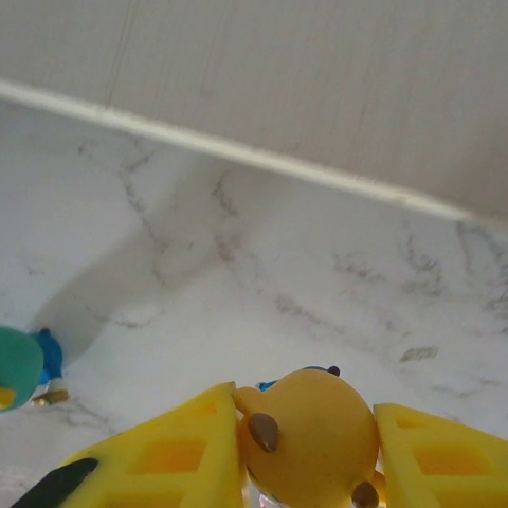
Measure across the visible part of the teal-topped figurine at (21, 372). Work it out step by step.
Real size ≈ 2.3 cm
Edge pixels: (21, 331), (21, 405)
Apparent size = 405 - 331 = 74 px
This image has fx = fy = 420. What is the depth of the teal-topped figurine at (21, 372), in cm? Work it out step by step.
Distance from the camera = focal length · real size / apparent size = 420 · 2.3 / 74 = 13.1 cm
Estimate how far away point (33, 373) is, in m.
0.134
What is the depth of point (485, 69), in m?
0.110
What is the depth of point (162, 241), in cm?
16.5
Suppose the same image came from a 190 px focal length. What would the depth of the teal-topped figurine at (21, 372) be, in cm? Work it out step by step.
Distance from the camera = focal length · real size / apparent size = 190 · 2.3 / 74 = 5.9 cm
